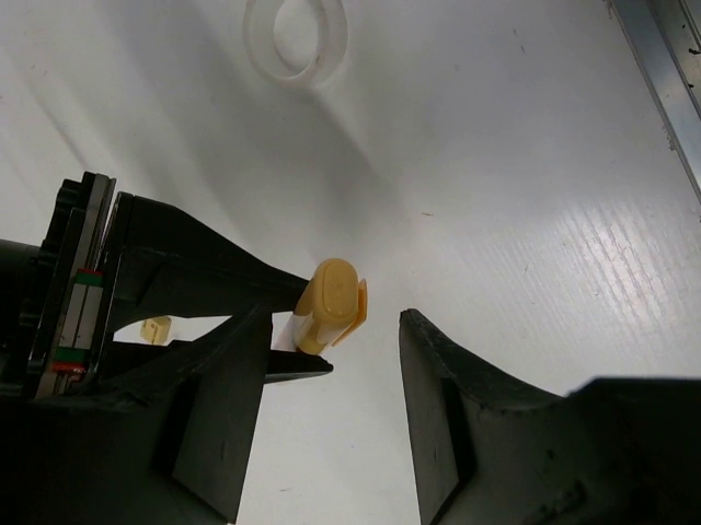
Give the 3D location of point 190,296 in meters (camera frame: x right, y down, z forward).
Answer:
(-0.063, 0.012, 0.169)

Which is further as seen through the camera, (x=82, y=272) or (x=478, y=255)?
(x=478, y=255)

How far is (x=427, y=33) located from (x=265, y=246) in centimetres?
16.6

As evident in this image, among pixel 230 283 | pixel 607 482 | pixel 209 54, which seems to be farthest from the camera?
pixel 209 54

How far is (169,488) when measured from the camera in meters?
0.07

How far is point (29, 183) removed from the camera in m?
0.40

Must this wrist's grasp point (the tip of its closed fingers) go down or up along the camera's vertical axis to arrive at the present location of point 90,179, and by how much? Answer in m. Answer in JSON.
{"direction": "up", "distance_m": 0.046}

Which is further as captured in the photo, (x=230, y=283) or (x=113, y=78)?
(x=113, y=78)

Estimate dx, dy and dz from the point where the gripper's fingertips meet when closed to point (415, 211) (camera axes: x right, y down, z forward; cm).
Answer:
(4.2, -4.7, 8.7)

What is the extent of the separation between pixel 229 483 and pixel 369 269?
176mm

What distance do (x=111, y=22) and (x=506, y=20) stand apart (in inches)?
9.70

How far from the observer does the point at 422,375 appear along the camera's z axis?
0.10 metres

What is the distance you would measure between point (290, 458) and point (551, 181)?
325 mm

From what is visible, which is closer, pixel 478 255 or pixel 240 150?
pixel 478 255

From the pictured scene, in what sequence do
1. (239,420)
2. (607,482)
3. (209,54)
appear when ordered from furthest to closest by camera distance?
(209,54) > (239,420) > (607,482)

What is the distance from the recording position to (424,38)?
198 millimetres

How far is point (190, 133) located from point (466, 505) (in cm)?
27.9

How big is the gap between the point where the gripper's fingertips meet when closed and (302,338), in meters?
0.01

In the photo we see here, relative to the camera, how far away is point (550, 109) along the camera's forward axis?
188 mm

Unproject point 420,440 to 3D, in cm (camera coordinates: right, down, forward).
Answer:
(1.6, 4.1, 10.1)

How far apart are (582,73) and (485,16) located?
0.05 m

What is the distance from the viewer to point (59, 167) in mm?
365

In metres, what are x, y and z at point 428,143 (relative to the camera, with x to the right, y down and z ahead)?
(0.040, -0.062, 0.218)

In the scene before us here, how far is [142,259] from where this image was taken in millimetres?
144

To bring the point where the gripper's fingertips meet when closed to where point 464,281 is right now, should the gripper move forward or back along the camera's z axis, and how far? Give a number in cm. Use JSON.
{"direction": "forward", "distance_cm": 9.1}

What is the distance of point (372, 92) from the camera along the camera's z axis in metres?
0.22

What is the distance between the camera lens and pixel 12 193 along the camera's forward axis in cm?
41.7
